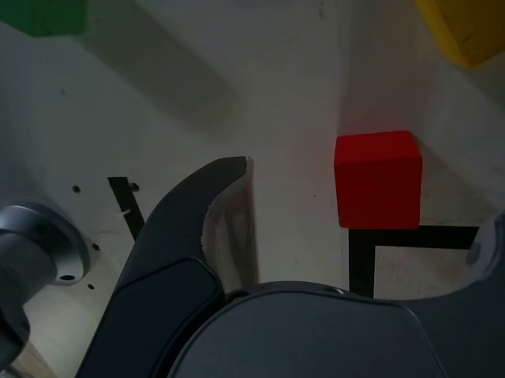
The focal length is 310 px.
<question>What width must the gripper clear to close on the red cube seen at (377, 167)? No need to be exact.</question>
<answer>4 cm</answer>
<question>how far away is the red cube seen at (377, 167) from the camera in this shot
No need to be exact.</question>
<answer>15 cm</answer>
